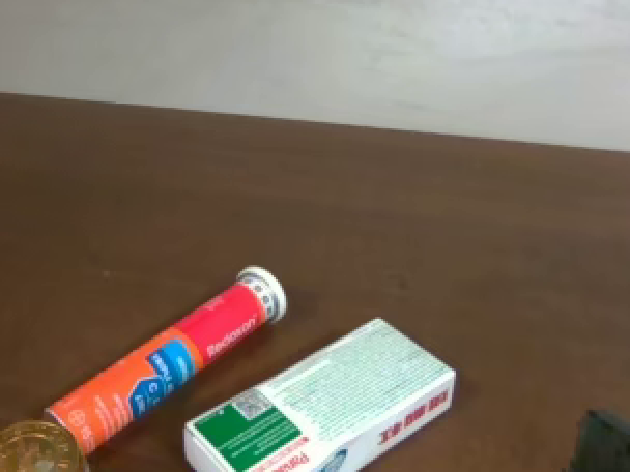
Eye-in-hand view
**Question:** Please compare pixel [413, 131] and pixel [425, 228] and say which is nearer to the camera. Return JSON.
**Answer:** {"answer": "pixel [425, 228]"}

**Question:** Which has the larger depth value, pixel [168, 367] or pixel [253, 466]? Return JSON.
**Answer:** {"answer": "pixel [168, 367]"}

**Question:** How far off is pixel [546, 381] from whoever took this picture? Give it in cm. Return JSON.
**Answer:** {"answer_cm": 35.8}

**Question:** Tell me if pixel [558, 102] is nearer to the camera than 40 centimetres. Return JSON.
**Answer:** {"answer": false}

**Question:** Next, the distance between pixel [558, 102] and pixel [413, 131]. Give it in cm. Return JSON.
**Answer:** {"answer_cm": 12.4}

